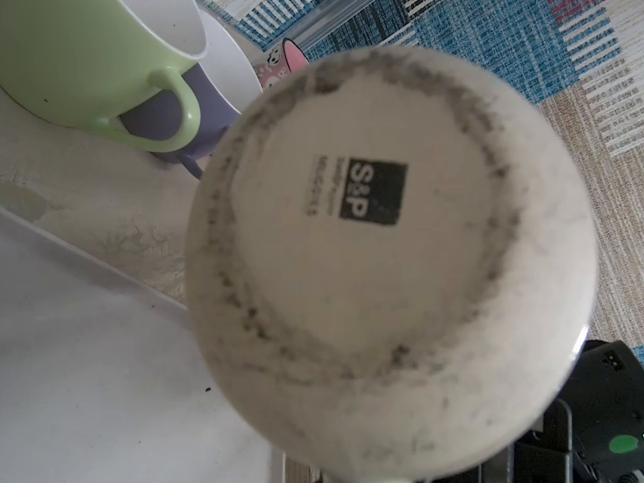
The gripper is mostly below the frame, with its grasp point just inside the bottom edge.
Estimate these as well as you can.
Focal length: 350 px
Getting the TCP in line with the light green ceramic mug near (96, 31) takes 13.4 centimetres to the left and 10.6 centimetres up.
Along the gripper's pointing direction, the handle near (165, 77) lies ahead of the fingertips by 16.7 centimetres.
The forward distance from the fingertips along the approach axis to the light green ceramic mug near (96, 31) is 15.1 centimetres.
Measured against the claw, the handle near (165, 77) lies left.
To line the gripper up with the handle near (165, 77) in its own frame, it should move 11.1 centimetres to the left and 8.6 centimetres up.
